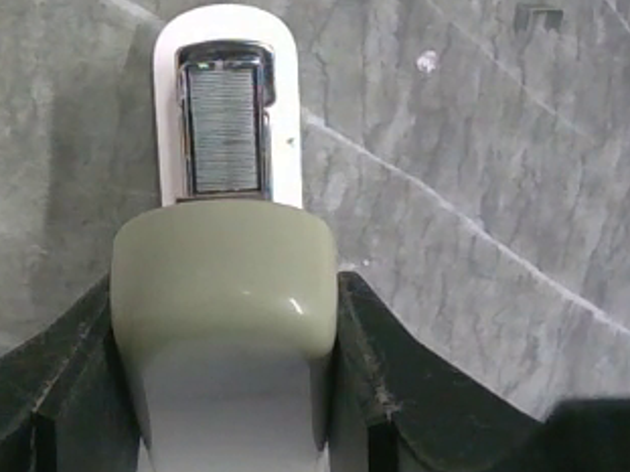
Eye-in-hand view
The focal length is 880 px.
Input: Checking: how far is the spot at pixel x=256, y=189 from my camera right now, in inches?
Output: 7 in
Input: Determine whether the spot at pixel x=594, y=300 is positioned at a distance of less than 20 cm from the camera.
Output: no
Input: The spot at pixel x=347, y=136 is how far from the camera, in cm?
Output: 22 cm
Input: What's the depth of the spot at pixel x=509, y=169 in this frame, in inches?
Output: 10 in
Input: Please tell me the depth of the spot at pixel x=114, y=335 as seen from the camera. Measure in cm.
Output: 12 cm
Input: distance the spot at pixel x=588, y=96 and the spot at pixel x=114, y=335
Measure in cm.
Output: 19 cm
